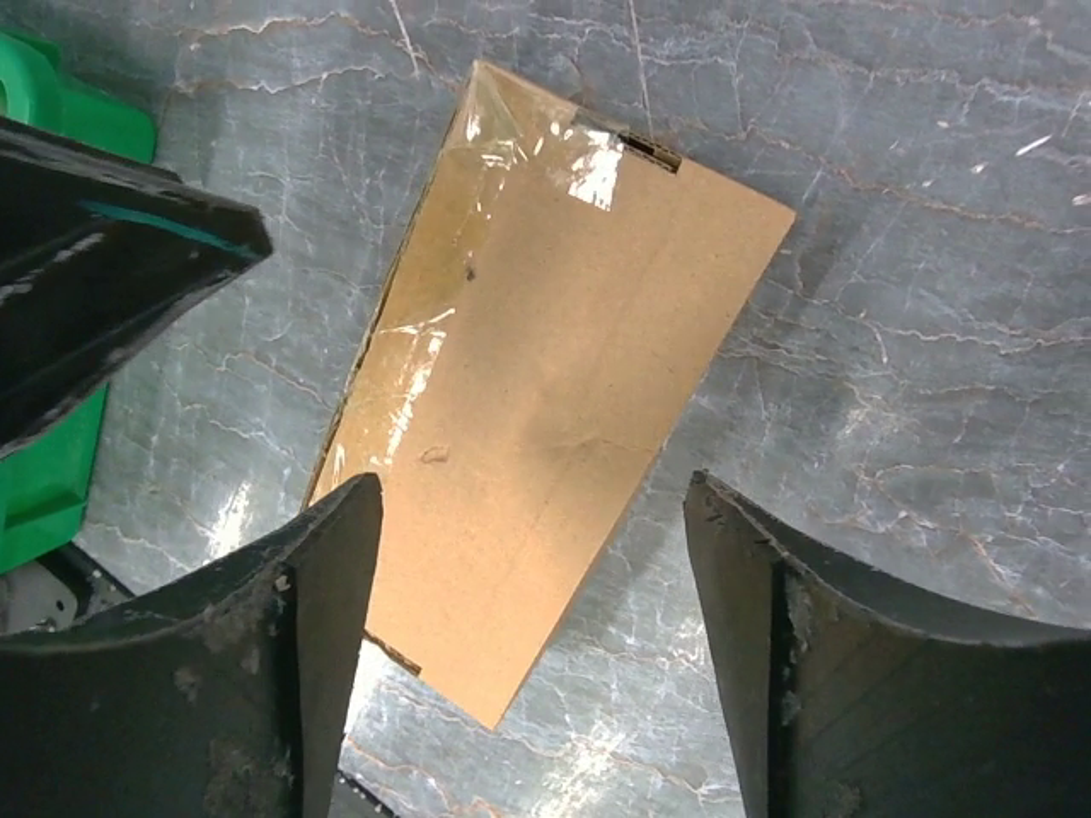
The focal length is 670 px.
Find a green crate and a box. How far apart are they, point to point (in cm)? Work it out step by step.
Green crate: pixel (46, 476), depth ≈ 30.1 cm
Box: pixel (577, 264), depth ≈ 17.4 cm
Offset in the image plane ≈ 24.5 cm
Depth offset = 30.1 - 17.4 = 12.7 cm
Total distance = √(offset in the image plane² + depth offset²) = √(24.5² + 12.7²) = 27.6 cm
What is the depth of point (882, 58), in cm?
18.5
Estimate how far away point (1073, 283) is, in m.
0.180
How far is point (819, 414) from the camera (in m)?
0.210
